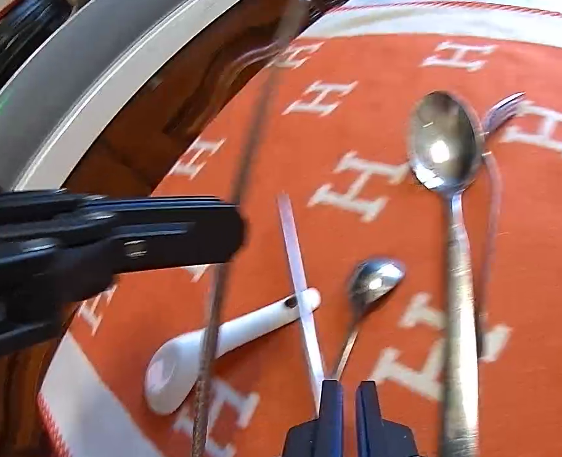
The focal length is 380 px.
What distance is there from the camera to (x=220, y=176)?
1.137 ft

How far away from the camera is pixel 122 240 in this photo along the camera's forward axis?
0.098 metres

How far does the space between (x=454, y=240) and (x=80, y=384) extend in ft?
1.064

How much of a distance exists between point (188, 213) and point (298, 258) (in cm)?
12.9

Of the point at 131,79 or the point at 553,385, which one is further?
the point at 131,79

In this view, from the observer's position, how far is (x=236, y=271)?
265 millimetres

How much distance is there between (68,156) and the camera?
0.421 m

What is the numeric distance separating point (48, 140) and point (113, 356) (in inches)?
12.23

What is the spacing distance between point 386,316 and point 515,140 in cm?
15.0

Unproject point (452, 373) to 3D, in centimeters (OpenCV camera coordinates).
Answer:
(7.5, 6.2, 14.5)

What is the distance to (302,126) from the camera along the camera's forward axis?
1.083 feet

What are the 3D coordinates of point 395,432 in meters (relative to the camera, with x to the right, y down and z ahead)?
(0.029, 0.052, 0.084)

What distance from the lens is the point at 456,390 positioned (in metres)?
0.139

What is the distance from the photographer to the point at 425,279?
0.186 meters

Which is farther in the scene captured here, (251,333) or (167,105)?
(167,105)

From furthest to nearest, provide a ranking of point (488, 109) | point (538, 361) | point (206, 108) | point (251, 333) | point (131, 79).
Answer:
1. point (206, 108)
2. point (131, 79)
3. point (488, 109)
4. point (251, 333)
5. point (538, 361)

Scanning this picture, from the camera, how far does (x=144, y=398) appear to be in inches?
9.51

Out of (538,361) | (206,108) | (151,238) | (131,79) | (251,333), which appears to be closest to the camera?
(151,238)

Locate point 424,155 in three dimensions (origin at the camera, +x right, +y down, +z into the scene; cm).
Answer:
(8.2, -4.5, 20.8)

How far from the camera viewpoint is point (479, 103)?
24.8 centimetres

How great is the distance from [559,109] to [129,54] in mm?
495

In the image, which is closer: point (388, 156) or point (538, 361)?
point (538, 361)

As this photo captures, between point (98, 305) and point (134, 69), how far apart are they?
1.013ft
